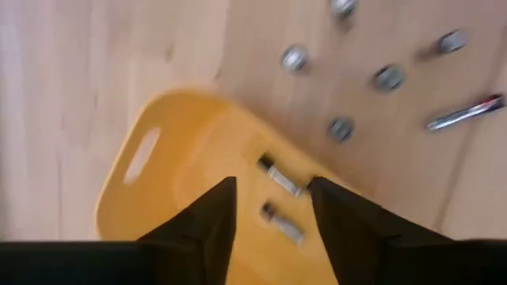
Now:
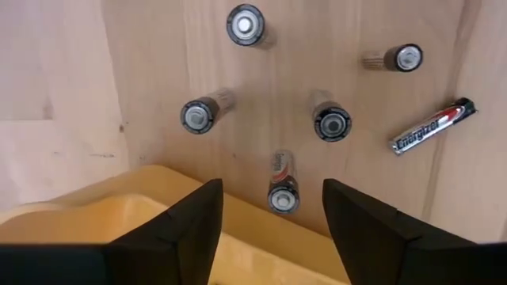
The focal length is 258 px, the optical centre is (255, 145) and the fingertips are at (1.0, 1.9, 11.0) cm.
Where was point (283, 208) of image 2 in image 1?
[340, 132]
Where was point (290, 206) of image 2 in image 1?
[345, 132]
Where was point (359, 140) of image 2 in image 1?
[402, 118]
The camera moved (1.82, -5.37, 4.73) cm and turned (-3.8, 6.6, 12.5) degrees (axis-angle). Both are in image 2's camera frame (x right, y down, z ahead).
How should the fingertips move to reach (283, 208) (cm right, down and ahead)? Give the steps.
In image 1: (340, 132)
Lens distortion: small
With the camera's turn undone = (340, 132) rotated by (3.8, -6.6, -12.5) degrees = (302, 101)
Disparity in y = 101 − 208 = -107 px
Pixels from centre = 101 − 145 = -44 px
Depth = (focal length × move down − pixels from centre × move ahead) / disparity = (258 × (-5.37) − (-44) × 4.73) / (-107) = (-1385.46 − (-208.12)) / (-107) = -1177.34 / (-107) = 11.0 cm
Right of the camera = (x − centre x) × depth / focal length = (283 − 255) × 11.0 / 258 = 1.2 cm
Down from the camera = (y − centre y) × depth / focal length = (208 − 145) × 11.0 / 258 = 2.7 cm
From the fingertips = (right, down, depth) − fingertips = (1.2, 2.7, 11.0) − (1.0, 1.9, 11.0) = (0.2, 0.8, 0.0) cm
Would closing now pinch that exact spot? yes
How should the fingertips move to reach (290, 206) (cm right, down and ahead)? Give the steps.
In image 1: (345, 132)
Lens distortion: small
With the camera's turn undone = (345, 132) rotated by (3.8, -6.6, -12.5) degrees = (307, 100)
Disparity in y = 100 − 206 = -106 px
Pixels from centre = 100 − 145 = -45 px
Depth = (focal length × move down − pixels from centre × move ahead) / disparity = (258 × (-5.37) − (-45) × 4.73) / (-106) = (-1385.46 − (-212.85)) / (-106) = -1172.61 / (-106) = 11.1 cm
Right of the camera = (x − centre x) × depth / focal length = (290 − 255) × 11.1 / 258 = 1.5 cm
Down from the camera = (y − centre y) × depth / focal length = (206 − 145) × 11.1 / 258 = 2.6 cm
From the fingertips = (right, down, depth) − fingertips = (1.5, 2.6, 11.1) − (1.0, 1.9, 11.0) = (0.5, 0.7, 0.1) cm
Would closing now pinch that exact spot? yes
